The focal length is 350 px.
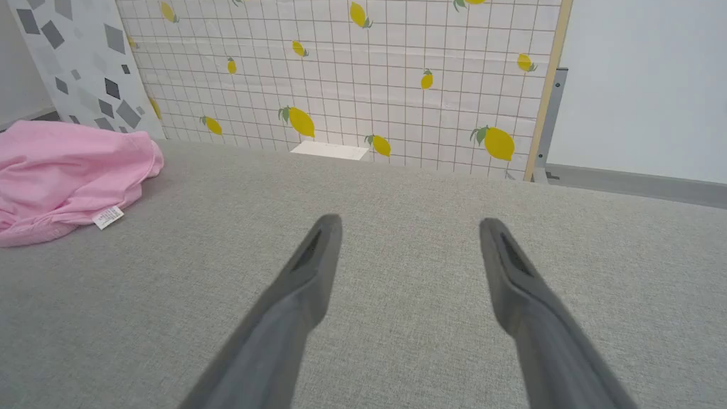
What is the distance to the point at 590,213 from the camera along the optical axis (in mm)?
364

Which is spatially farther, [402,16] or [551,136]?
[551,136]

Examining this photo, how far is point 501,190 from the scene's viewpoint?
1.354 ft

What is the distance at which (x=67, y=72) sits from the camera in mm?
1306

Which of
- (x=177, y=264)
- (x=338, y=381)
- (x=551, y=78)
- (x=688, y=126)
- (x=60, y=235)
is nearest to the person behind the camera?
(x=338, y=381)

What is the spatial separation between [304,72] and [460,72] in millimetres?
432

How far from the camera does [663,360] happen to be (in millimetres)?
218

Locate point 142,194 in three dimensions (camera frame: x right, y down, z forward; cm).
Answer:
(-26.5, -1.2, 44.7)

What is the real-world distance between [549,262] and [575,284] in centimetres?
2.9

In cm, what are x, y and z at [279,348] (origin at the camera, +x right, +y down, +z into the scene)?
(-1.6, 2.8, 7.1)

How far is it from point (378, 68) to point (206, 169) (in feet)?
1.867

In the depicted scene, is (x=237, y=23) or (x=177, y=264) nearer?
(x=177, y=264)

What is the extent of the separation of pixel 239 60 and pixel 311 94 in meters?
0.236

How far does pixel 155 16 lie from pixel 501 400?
1.276 metres

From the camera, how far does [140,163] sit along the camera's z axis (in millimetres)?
416

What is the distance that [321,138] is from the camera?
3.571 ft

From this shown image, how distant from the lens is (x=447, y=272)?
0.981 feet

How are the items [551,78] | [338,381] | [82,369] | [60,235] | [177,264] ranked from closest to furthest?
[338,381] < [82,369] < [177,264] < [60,235] < [551,78]

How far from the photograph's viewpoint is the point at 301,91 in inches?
40.23

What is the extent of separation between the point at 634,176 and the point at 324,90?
3.093ft

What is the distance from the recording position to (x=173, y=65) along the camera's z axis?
1.129 metres

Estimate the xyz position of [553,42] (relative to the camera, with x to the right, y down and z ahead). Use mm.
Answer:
(421, -360, 728)
